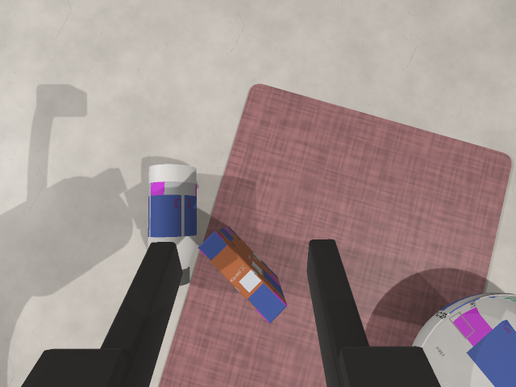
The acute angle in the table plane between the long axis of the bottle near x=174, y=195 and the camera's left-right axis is 89°.
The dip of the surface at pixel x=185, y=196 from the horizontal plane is 45°.
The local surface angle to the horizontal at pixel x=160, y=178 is 13°.
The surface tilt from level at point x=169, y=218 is 9°.
